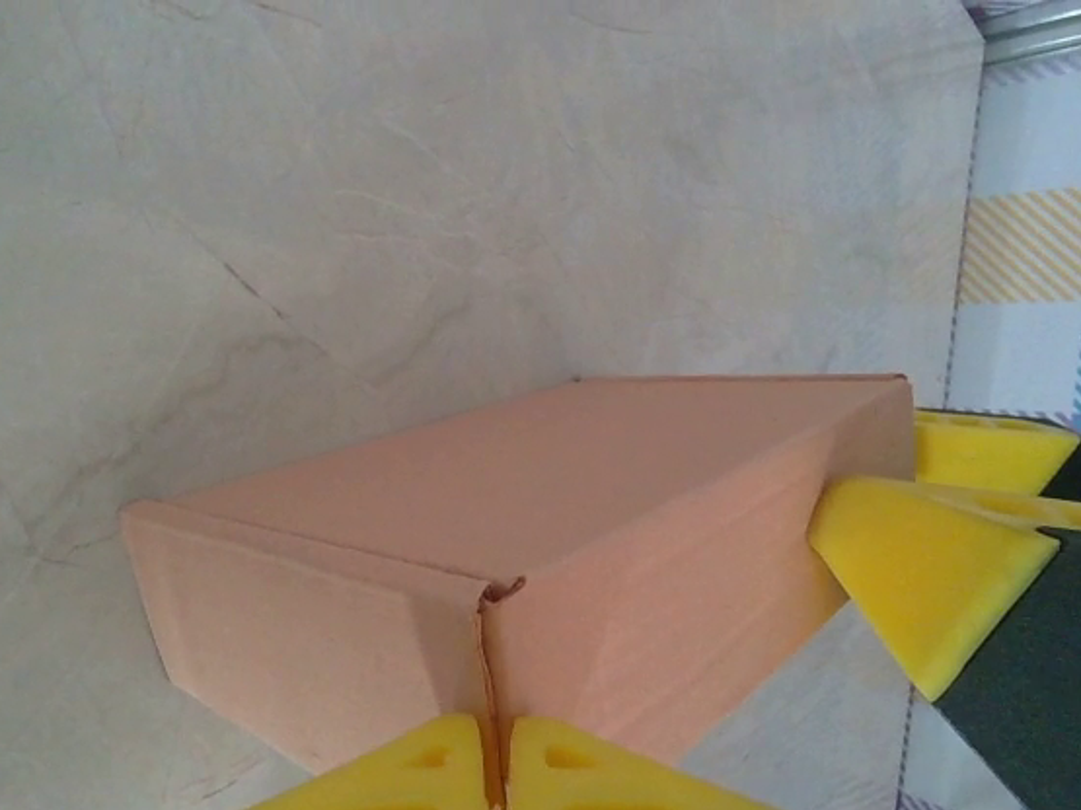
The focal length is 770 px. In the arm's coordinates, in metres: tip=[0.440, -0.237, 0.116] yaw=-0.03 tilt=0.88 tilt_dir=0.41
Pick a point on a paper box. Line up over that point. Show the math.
Paper box: pixel (581, 553)
Spot straight below the gripper: (338, 689)
Gap right in the picture ~ 0.015 m
Gap up in the picture ~ 0.022 m
Picture right, in the arm's axes = (cos(yaw), sin(yaw)) = (cos(-0.03), sin(-0.03)) = (1.000, -0.030)
Picture up, in the arm's axes = (-sin(yaw), cos(yaw)) = (0.030, 1.000)
Move = gap right * picture right + gap up * picture up = 0.015 * (1.000, -0.030) + 0.022 * (0.030, 1.000) = (0.016, 0.022) m
Goal = tip + move = (0.440, -0.237) + (0.016, 0.022) = (0.456, -0.215) m
Length of the move = sqrt(0.016**2 + 0.022**2) = 0.027 m
Lined up to begin with (within 0.02 m)? 0.027 >= 0.02, so no
